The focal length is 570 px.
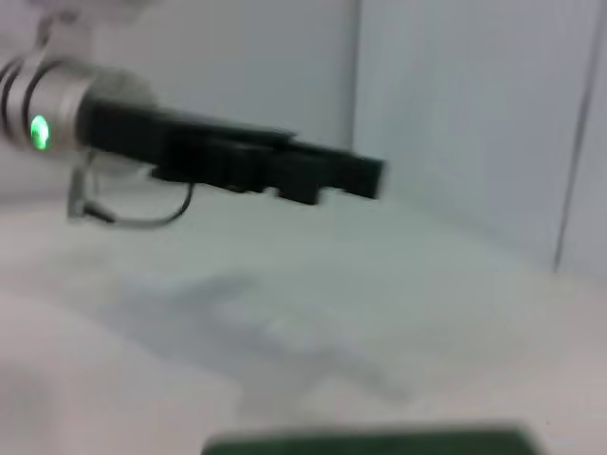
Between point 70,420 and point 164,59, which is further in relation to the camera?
point 164,59

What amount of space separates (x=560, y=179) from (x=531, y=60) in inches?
4.64

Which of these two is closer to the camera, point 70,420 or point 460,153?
point 70,420

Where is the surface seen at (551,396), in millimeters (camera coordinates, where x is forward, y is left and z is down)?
(370, -154, 107)

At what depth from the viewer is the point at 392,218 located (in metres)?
0.676

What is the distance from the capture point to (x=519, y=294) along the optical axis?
505mm

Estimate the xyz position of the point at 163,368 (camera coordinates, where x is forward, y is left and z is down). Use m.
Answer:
(0.385, 0.097, 0.093)

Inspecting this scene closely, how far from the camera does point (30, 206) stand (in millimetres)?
678

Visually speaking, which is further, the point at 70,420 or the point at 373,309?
the point at 373,309

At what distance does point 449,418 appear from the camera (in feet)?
1.126

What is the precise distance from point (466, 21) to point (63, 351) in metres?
0.510

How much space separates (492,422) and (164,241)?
1.234ft

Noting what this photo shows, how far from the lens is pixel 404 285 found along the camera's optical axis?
1.668 feet

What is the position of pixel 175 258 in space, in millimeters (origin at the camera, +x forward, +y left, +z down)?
(556, 130, 29)

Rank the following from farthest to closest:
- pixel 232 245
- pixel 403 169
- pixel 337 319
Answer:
pixel 403 169
pixel 232 245
pixel 337 319

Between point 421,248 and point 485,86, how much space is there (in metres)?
0.188

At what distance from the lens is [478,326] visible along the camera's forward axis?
44.8 centimetres

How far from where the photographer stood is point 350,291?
495 mm

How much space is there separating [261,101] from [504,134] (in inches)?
13.26

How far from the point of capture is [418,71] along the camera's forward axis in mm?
708

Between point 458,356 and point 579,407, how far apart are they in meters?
0.080

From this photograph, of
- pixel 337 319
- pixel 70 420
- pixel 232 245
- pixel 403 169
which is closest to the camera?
pixel 70 420

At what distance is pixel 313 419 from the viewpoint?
338 mm
